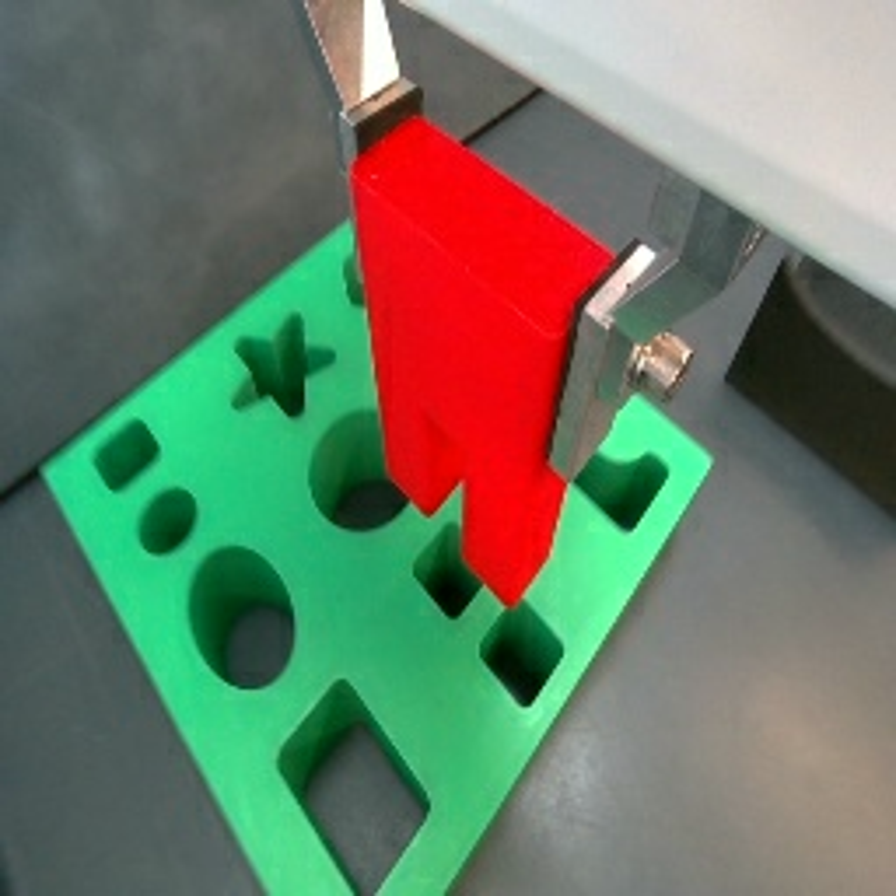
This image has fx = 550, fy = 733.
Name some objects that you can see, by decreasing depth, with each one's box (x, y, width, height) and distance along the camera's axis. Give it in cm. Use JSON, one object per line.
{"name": "black plastic part", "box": [728, 262, 168, 252], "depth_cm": 29.2}
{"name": "green shape sorting board", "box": [42, 228, 668, 668], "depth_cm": 25.7}

